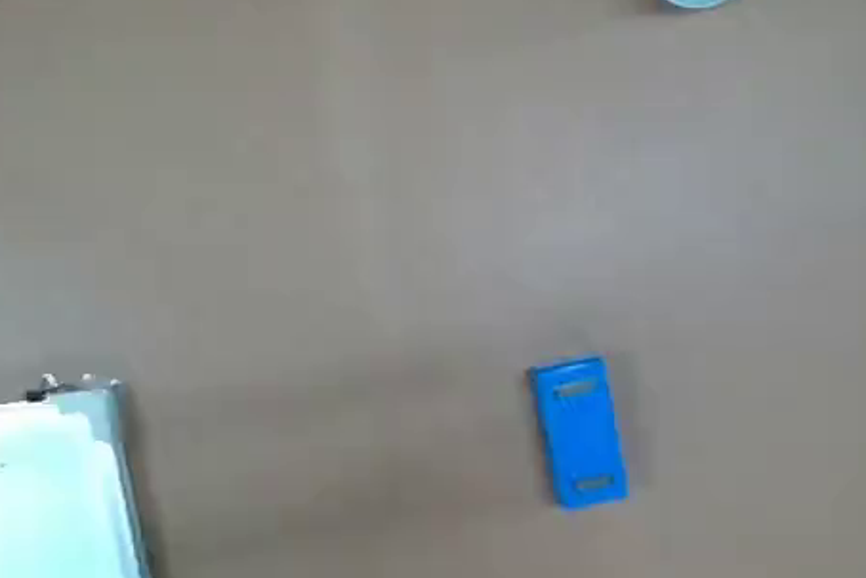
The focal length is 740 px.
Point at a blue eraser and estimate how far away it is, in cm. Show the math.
Pixel: (575, 407)
Opposite edges: (566, 363), (593, 502)
Size in the image = sqrt((593 - 566)**2 + (502 - 363)**2) = 142 px
True size ~ 10.6 cm
Depth = focal length * true size / size in the image = 740 * 10.6 / 142 = 55.2 cm
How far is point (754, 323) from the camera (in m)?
0.571
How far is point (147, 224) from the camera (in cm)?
56.6
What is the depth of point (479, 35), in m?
0.551
